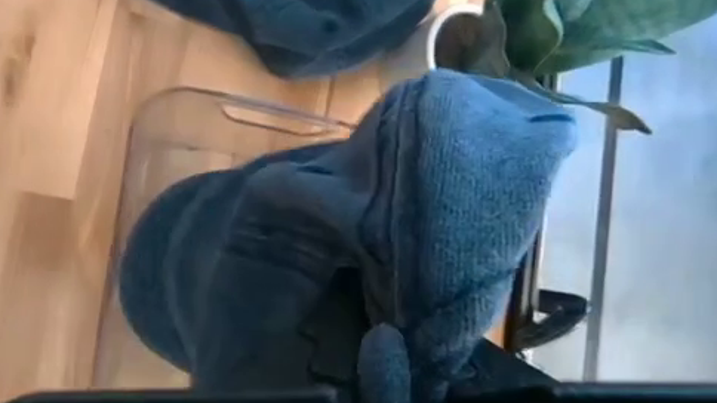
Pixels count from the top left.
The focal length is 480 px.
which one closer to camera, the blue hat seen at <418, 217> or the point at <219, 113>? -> The blue hat seen at <418, 217>
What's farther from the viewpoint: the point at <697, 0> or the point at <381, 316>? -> The point at <697, 0>
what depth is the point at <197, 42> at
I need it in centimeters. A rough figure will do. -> Approx. 36 cm
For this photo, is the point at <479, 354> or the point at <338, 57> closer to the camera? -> The point at <479, 354>
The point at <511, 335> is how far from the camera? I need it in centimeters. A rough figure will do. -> Approx. 50 cm
